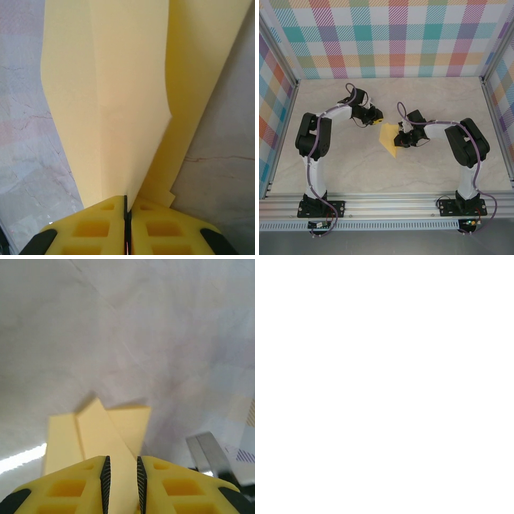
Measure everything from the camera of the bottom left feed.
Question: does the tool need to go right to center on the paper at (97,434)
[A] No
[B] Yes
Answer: [A] No

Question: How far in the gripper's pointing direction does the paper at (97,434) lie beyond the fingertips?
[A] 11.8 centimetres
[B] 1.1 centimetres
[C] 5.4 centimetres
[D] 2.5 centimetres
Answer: [C] 5.4 centimetres

